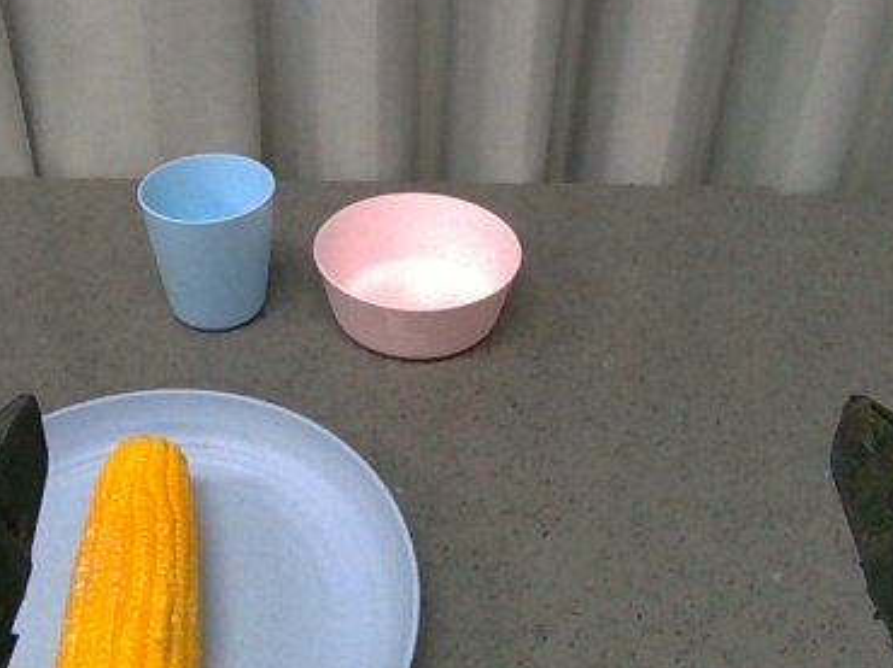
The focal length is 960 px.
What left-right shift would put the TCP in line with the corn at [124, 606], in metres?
Left: 0.087 m
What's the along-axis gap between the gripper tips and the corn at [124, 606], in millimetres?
About 151 mm
